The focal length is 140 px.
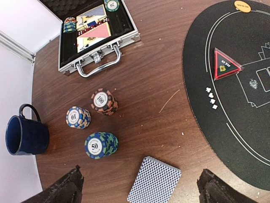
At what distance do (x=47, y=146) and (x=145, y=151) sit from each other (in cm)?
24.2

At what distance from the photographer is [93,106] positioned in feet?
0.77

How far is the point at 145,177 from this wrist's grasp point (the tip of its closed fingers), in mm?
130

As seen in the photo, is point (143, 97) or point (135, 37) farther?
point (135, 37)

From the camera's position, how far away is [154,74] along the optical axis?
26.5cm

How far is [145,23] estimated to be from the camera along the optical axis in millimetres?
305

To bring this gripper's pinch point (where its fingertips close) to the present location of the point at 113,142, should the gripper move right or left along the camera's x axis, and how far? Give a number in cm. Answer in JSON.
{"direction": "left", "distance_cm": 4.3}

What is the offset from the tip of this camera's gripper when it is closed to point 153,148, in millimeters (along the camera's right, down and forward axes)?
(24, 19, 138)

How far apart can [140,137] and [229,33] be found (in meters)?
0.29

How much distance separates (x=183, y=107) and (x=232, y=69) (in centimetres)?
12.4

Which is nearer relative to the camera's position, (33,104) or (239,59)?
(239,59)

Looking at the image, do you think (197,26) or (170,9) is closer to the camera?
(197,26)

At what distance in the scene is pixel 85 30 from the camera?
1.057 feet

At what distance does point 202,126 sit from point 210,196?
15.7 cm

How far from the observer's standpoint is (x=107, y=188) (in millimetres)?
232

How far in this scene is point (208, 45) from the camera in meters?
0.25

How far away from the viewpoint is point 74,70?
316mm

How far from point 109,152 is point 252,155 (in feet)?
0.81

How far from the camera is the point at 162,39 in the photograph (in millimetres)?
281

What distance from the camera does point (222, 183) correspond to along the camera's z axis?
6.6 cm

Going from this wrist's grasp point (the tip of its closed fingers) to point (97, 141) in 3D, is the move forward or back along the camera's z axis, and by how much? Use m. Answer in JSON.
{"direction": "forward", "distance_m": 0.115}

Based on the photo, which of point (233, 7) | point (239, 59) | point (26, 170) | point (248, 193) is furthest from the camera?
point (26, 170)

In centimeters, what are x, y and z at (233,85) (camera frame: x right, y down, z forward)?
(17.3, -3.6, 21.8)

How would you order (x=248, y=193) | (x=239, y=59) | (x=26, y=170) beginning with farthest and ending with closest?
(x=26, y=170) > (x=239, y=59) > (x=248, y=193)

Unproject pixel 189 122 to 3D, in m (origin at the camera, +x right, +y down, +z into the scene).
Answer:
(0.085, 0.029, 0.227)

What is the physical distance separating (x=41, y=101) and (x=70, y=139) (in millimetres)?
163

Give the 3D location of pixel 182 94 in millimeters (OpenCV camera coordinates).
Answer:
(77, -19, 242)
